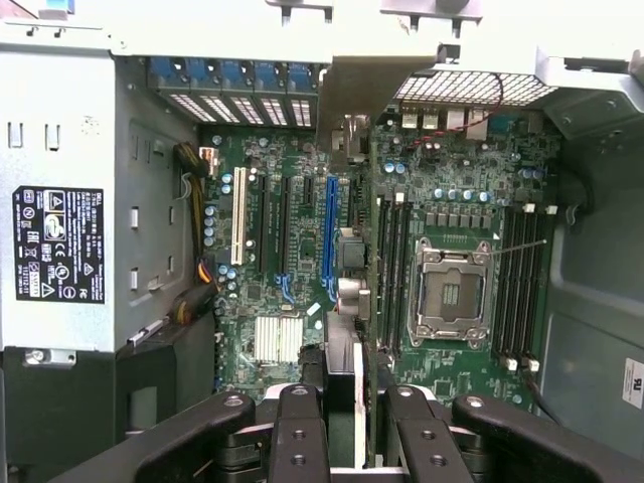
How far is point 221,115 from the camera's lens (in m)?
0.313

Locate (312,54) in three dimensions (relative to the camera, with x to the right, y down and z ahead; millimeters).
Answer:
(-4, -100, 205)

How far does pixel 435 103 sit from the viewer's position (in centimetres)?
31.8

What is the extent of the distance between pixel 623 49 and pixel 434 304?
0.229m

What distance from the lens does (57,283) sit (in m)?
0.219

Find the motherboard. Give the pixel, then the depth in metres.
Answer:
[464,181], 0.359 metres

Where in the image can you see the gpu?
(350, 262)

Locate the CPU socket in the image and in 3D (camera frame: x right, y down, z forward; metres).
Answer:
(447, 293), at (0.117, 0.043, 0.365)

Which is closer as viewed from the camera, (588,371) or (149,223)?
(149,223)

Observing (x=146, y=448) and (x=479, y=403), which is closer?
(x=146, y=448)

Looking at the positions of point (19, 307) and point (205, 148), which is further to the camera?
point (205, 148)

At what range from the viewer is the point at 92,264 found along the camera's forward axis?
219mm

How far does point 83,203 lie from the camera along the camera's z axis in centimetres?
21.6

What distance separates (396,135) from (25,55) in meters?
0.266

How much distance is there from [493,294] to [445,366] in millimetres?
82

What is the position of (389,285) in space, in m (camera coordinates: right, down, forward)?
(0.063, 0.036, 0.365)

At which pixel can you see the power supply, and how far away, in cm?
(60,202), 21.5 cm

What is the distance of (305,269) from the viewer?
0.365 m

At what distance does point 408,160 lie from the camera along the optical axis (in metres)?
0.357

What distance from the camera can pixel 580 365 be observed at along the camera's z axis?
322 mm

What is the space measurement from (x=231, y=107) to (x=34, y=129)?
12.3cm
